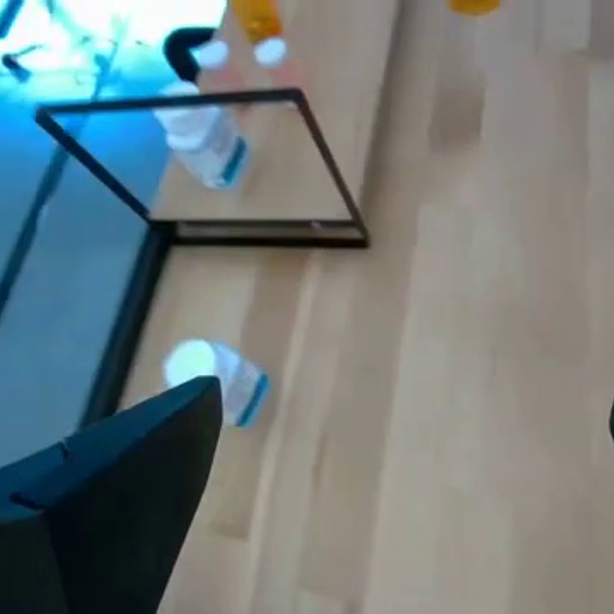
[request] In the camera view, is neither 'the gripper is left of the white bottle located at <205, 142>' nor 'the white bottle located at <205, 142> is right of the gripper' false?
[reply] no
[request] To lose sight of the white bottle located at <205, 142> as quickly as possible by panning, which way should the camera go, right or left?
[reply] right
